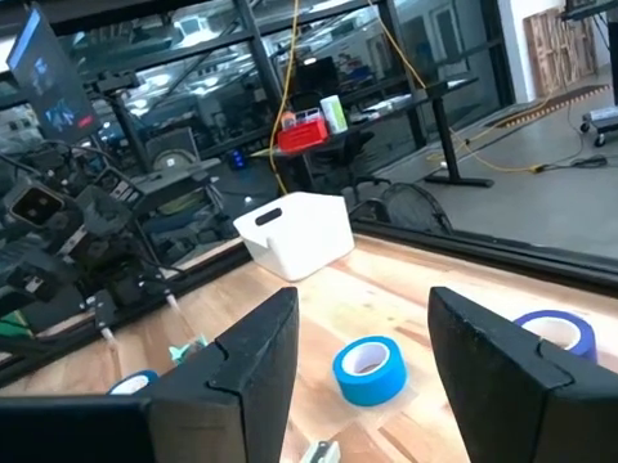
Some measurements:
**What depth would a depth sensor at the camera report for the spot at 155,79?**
It's about 3535 mm away.

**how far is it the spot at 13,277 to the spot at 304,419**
My estimate is 391 mm.

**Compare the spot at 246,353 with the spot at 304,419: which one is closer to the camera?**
The spot at 246,353 is nearer.

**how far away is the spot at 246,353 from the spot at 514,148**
That's roughly 4106 mm.

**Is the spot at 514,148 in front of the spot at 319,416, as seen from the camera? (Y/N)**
N.

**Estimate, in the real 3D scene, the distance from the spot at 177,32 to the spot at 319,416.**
Looks like 3872 mm.

